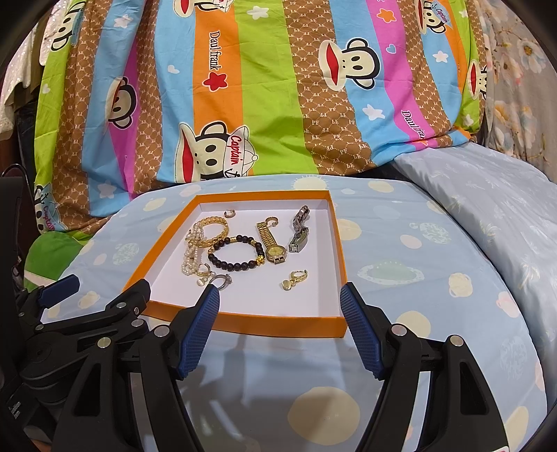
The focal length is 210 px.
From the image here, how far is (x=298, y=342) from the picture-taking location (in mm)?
155

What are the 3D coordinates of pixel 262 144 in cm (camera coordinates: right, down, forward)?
(-4.3, -22.4, 50.2)

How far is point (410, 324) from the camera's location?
0.152 m

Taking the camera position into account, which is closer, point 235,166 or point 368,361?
point 368,361

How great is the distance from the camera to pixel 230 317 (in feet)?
0.486

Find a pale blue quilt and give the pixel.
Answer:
(487, 208)

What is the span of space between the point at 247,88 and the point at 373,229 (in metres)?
0.482

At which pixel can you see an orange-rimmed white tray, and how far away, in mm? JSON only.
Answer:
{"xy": [243, 321], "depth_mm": 149}

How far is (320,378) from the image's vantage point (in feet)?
0.422

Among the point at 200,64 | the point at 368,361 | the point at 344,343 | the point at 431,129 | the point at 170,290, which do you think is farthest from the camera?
the point at 431,129

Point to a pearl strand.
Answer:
(190,251)

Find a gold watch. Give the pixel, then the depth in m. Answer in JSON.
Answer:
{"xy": [273, 247], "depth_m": 0.245}

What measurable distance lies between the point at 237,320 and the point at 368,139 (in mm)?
487

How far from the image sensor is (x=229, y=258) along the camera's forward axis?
243 mm

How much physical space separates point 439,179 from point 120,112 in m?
0.878

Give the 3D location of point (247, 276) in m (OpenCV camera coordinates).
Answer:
(-0.034, 0.044, 0.220)

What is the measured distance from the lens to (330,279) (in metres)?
0.208

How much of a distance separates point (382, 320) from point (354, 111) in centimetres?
56.0

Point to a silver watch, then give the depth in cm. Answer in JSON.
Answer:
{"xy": [300, 231], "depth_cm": 26.1}

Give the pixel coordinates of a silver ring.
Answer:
[222, 280]

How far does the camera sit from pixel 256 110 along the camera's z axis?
47.9 centimetres

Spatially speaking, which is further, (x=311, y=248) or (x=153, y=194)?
(x=153, y=194)

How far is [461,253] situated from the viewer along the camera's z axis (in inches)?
8.22
